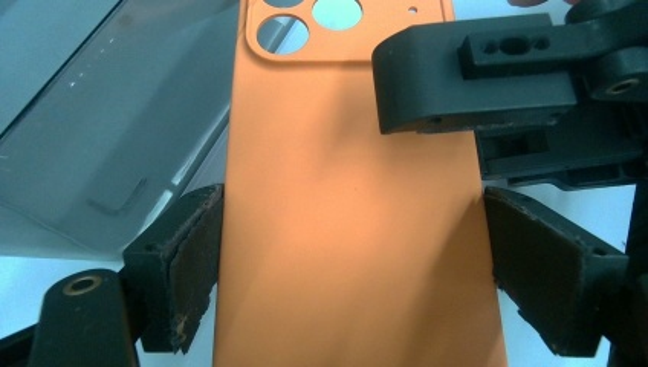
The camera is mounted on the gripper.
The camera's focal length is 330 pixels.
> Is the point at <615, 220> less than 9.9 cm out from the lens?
No.
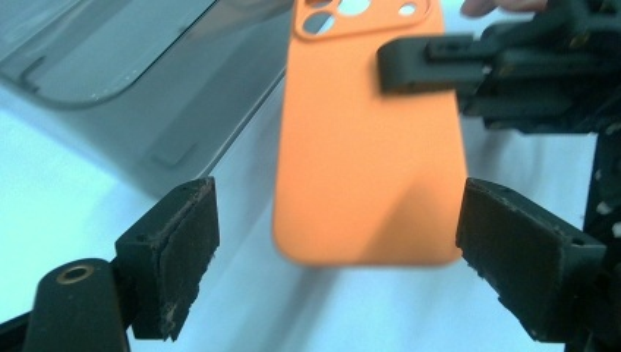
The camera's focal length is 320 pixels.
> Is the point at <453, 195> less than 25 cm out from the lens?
Yes.
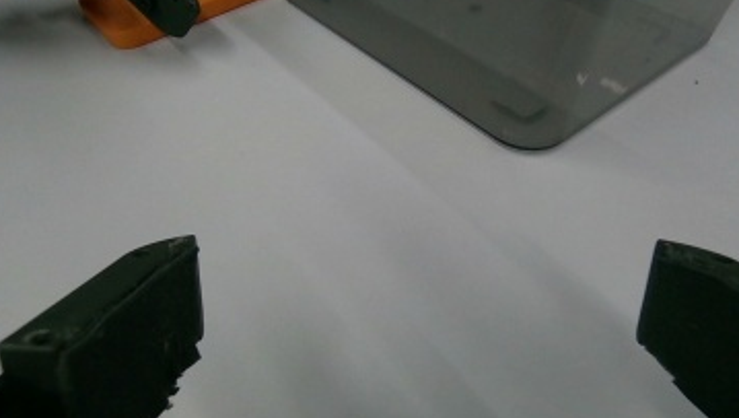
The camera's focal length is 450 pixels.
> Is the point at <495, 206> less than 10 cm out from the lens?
No.
